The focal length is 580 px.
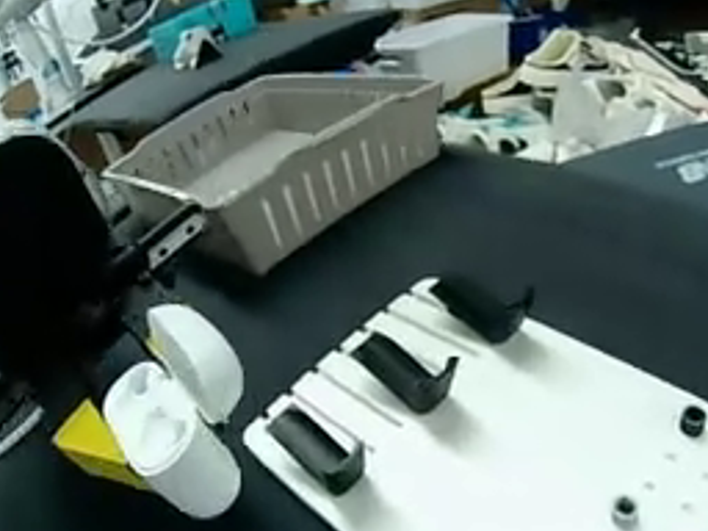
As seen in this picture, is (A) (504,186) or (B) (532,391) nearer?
(B) (532,391)

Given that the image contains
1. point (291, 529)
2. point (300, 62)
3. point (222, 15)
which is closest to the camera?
point (291, 529)

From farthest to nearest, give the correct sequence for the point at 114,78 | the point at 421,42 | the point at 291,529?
the point at 114,78
the point at 421,42
the point at 291,529

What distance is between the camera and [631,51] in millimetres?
1067

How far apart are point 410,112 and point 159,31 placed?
6.317 ft

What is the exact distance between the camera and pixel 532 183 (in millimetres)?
474

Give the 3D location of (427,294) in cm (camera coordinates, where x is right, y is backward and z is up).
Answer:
(4.7, -37.1, -1.9)

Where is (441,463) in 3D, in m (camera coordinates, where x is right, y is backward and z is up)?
(0.040, -0.262, -0.093)

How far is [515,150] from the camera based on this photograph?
3.140ft

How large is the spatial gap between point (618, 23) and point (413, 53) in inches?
100.04

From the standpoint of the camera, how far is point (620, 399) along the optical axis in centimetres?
25.7

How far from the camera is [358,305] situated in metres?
0.401

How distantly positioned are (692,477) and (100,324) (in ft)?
0.865

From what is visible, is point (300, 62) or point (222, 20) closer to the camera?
point (300, 62)

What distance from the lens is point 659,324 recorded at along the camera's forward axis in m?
0.302

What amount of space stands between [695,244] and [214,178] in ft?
1.833

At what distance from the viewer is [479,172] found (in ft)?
1.694

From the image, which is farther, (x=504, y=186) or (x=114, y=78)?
(x=114, y=78)

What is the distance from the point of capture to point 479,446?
0.861 ft

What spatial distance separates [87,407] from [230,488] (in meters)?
0.063

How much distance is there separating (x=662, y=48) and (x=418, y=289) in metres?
0.996

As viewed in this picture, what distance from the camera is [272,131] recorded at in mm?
786

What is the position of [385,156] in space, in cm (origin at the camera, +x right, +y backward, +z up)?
(2.4, -52.4, 9.8)
